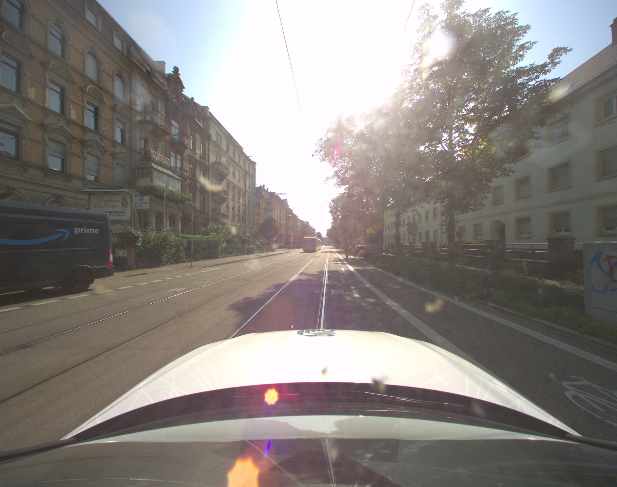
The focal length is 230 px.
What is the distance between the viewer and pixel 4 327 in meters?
4.30

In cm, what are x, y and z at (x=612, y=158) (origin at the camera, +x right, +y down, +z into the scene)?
(1578, -435, 1216)

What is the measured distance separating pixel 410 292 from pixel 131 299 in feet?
26.9

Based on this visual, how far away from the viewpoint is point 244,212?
4748cm

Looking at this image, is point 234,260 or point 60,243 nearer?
point 60,243

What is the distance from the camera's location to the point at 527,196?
673 inches

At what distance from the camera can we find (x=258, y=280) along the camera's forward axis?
33.3ft

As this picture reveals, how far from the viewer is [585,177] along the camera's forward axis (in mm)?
13300

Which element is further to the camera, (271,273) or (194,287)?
(271,273)

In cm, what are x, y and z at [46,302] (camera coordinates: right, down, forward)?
(-733, 164, 635)

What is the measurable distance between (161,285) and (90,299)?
2.45m

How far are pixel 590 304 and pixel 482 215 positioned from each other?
21309 mm

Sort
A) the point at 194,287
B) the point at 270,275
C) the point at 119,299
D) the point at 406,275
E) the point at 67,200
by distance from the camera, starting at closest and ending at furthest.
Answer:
the point at 119,299 → the point at 194,287 → the point at 406,275 → the point at 270,275 → the point at 67,200

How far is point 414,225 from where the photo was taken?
3902 centimetres

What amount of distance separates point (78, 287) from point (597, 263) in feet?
43.0

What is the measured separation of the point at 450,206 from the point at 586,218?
11729 mm

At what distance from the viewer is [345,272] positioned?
1276 centimetres

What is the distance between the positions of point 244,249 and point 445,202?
26.0 m

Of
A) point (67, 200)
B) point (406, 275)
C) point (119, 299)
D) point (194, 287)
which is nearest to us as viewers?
point (119, 299)

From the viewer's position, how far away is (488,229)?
70.4 feet

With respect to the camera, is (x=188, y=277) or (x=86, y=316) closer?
(x=86, y=316)

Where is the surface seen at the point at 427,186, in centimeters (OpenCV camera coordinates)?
(765, -370, 1540)

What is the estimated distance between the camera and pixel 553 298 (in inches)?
200
